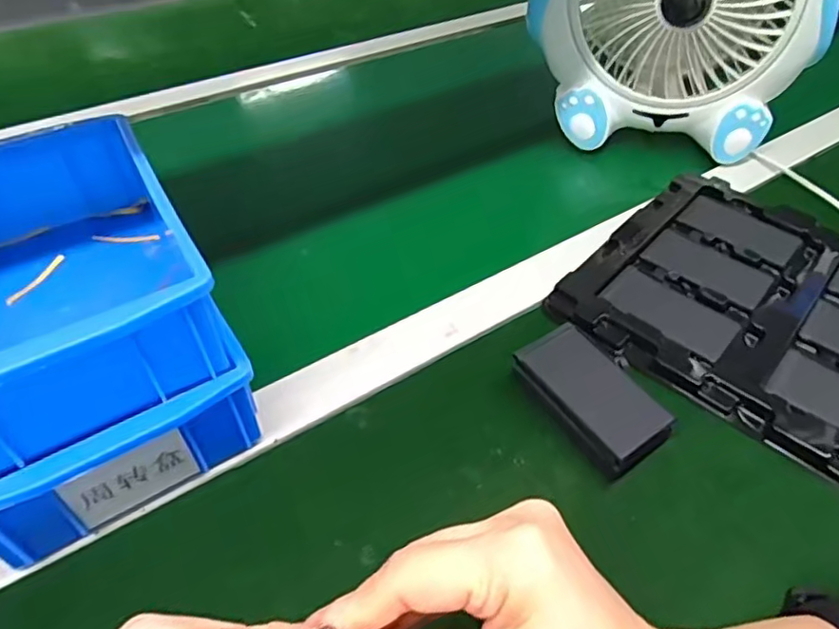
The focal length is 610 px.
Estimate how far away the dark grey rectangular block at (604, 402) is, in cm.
35.6
